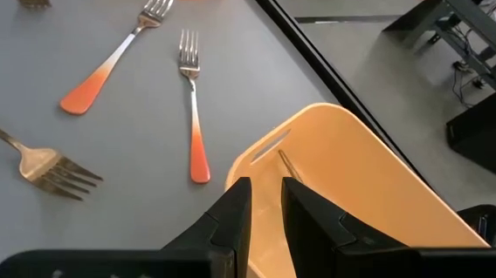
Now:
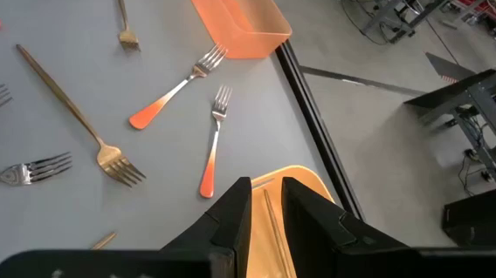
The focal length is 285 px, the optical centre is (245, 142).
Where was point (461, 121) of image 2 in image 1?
[444, 34]
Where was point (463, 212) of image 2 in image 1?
[466, 124]
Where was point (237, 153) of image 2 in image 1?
[228, 113]
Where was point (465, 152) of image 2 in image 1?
[453, 65]
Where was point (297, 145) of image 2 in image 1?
[300, 86]
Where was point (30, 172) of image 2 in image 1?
out of view
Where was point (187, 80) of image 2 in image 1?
[133, 34]
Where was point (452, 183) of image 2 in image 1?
[448, 99]
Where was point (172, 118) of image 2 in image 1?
[125, 87]
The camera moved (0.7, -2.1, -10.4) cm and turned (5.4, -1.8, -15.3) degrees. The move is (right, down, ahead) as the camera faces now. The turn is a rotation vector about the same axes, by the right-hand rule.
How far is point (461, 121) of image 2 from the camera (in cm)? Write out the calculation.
Same point in image 1: (444, 34)
Lens distortion: small
With the camera's turn undone = (444, 34) rotated by (-5.4, 1.8, 15.3) degrees = (471, 118)
Parallax in x = 471 − 461 = 10 px
Pixels from centre = 471 − 245 = 226 px
Depth = (focal length × move right − pixels from centre × move ahead) ÷ parallax = (285 × 0.7 − 226 × (-10.4)) ÷ 10 = (199.5 − (-2350.4)) ÷ 10 = 2549.9 ÷ 10 = 255.0 cm
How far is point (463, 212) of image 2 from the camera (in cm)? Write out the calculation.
Same point in image 1: (466, 124)
Lens distortion: small
With the camera's turn undone = (466, 124) rotated by (-5.4, 1.8, 15.3) degrees = (476, 213)
Parallax in x = 476 − 463 = 13 px
Pixels from centre = 476 − 245 = 231 px
Depth = (focal length × move right − pixels from centre × move ahead) ÷ parallax = (285 × 0.7 − 231 × (-10.4)) ÷ 13 = (199.5 − (-2402.4)) ÷ 13 = 2601.9 ÷ 13 = 200.1 cm
